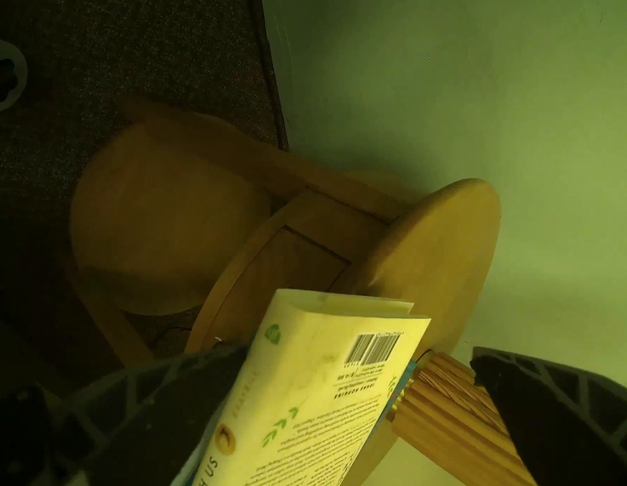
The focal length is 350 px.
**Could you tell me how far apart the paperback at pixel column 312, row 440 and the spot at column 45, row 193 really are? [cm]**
67.2 cm

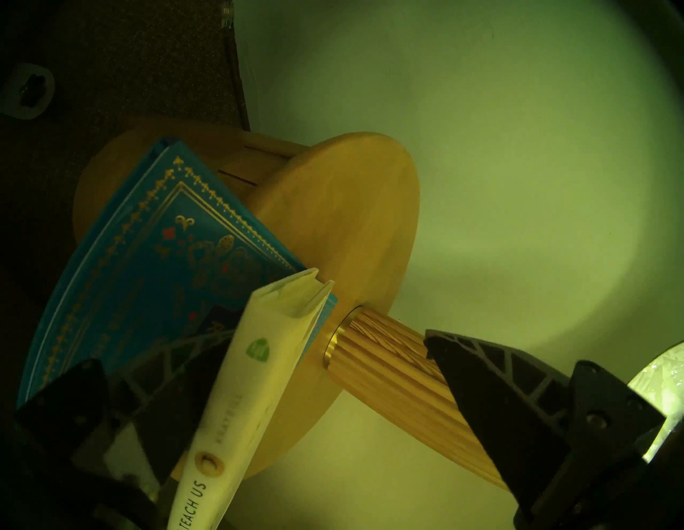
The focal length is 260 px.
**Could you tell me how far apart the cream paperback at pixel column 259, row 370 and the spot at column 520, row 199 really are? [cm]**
52.5 cm

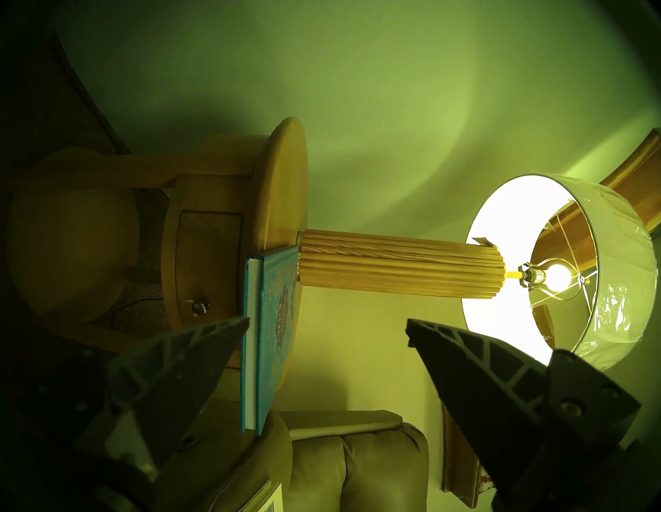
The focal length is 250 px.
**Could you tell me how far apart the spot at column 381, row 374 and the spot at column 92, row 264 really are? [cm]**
119.0 cm

